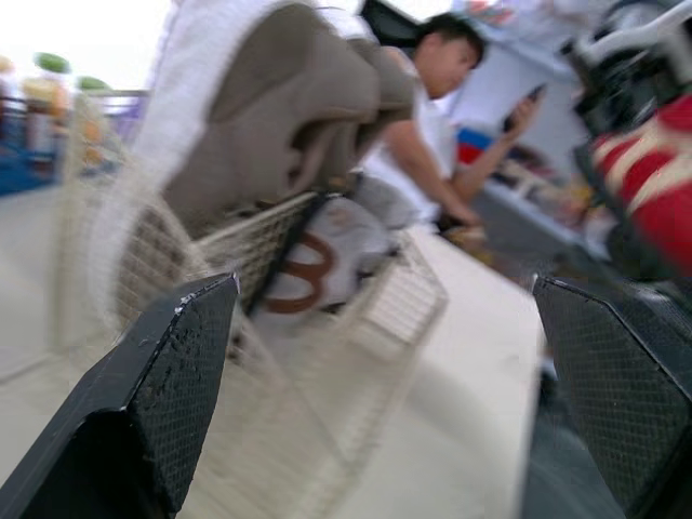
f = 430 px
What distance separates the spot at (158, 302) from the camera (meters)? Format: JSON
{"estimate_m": 0.076}
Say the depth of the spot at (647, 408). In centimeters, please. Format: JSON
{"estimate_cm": 6.4}
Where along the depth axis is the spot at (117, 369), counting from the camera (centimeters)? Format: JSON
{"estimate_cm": 6.1}
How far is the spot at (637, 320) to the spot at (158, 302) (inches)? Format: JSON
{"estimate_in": 3.2}
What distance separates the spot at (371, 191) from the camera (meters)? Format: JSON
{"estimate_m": 0.368}
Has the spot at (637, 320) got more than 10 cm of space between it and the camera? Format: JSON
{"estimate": false}
